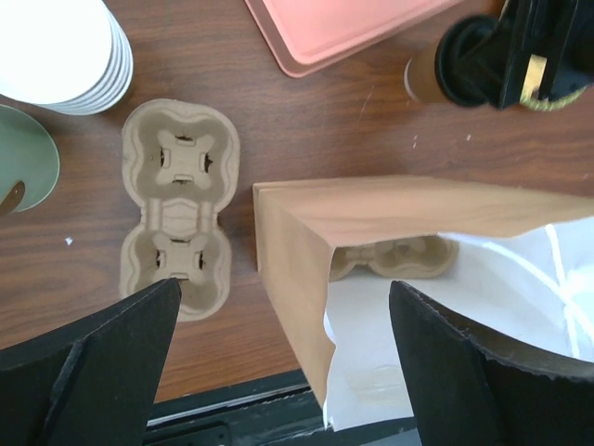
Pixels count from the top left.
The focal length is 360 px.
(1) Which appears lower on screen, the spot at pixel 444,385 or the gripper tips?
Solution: In the camera image, the spot at pixel 444,385 appears lower than the gripper tips.
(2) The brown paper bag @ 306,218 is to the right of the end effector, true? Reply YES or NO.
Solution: YES
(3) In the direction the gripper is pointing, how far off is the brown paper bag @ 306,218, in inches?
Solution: It's 3.2 inches.
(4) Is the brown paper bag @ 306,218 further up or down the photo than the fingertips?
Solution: The brown paper bag @ 306,218 is further up in the photo.
